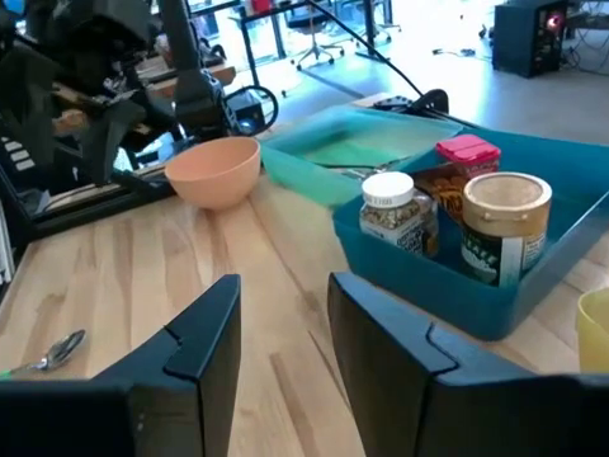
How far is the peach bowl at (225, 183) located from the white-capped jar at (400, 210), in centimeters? About 28.2 cm, straight-line.
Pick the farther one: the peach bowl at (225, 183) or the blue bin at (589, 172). The peach bowl lies farther out.
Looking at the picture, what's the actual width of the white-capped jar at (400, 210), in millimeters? I'd estimate 70 mm.
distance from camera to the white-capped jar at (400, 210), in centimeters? The white-capped jar at (400, 210) sits about 36.2 cm away.
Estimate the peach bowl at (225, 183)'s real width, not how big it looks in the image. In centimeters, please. It measures about 14.7 cm.
